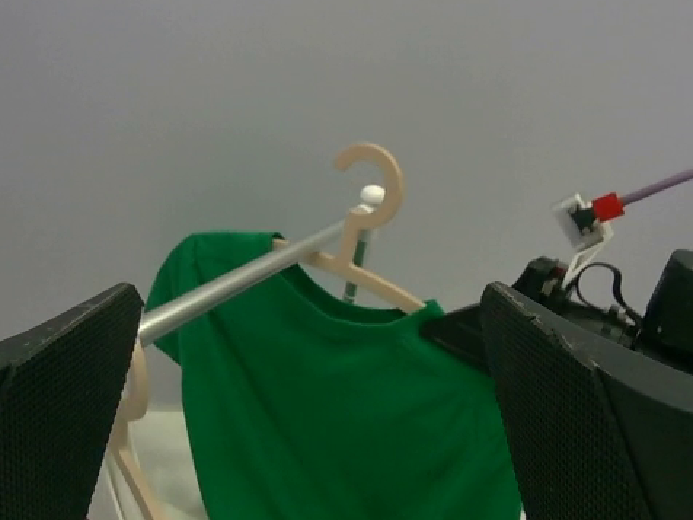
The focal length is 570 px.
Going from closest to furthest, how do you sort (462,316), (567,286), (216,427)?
(567,286) → (462,316) → (216,427)

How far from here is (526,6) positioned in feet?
2.378

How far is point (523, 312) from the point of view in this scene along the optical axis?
0.382ft

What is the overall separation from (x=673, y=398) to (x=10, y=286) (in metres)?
0.858

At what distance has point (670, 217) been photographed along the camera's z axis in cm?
93.9

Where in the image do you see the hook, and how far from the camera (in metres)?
(393, 185), 0.499 metres

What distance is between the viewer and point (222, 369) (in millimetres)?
625

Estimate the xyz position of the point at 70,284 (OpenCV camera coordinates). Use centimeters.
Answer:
(-38.5, 3.4, 78.2)

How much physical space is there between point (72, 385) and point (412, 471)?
1.585 feet

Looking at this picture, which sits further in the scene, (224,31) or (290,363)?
(224,31)

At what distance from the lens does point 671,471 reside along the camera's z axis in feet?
0.233

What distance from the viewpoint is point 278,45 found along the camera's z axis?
0.685 metres

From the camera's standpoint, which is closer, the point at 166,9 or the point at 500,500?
the point at 500,500

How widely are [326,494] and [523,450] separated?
53.2cm

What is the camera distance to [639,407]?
0.248 feet

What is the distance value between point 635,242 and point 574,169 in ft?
0.649

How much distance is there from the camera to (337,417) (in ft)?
1.879

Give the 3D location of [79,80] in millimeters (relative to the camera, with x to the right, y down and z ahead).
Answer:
(-320, -214, 658)
